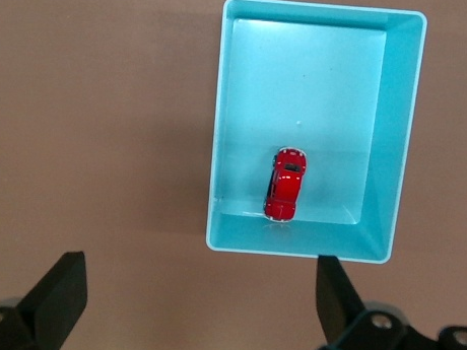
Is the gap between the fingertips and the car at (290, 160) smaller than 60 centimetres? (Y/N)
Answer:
Y
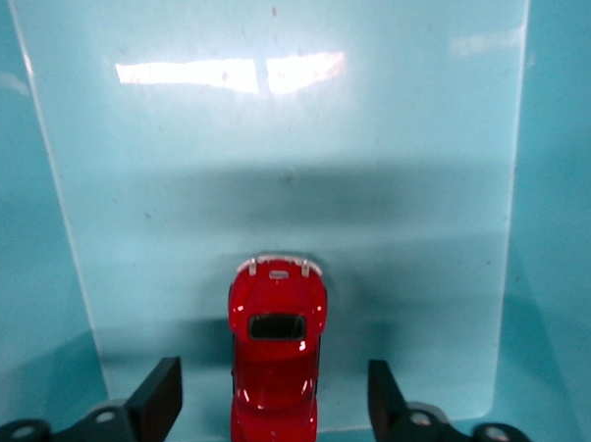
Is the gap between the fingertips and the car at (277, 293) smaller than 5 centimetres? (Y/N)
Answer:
Y
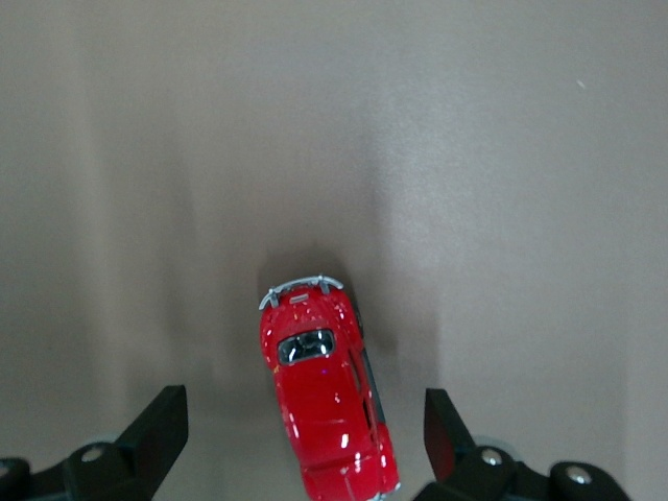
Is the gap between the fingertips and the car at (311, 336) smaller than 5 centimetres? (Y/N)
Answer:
Y
